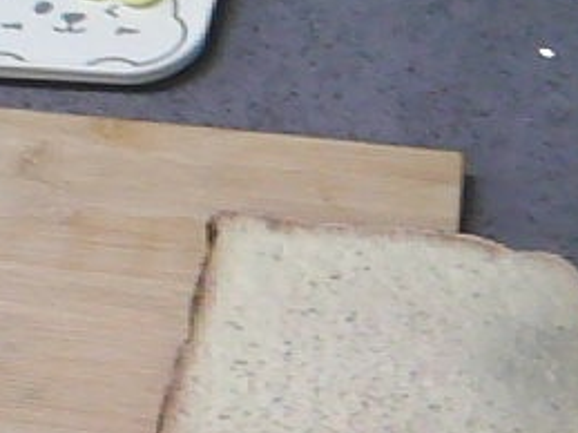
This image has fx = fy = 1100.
### What's the 3D distance the point at x=65, y=277 to the point at x=382, y=210, in cm?
12.3 cm

### What's the 3D distance the point at x=168, y=246 to the point at x=407, y=304, in cm?
9.6 cm

### What's the 3D distance the point at x=505, y=36 to the point at x=570, y=139, in cm?
7.4 cm

### Figure out the depth difference between the point at x=505, y=36 and the closer point at x=168, y=246
Answer in cm.
11.2 cm

### depth from camera for the point at x=65, y=277
Answer in cm.
40.0 cm

### How far into the scene is the point at x=570, y=139, counting from the camera, in cm?
47.4 cm

### How far does the camera sit from the point at x=324, y=260, in cm?
38.4 cm

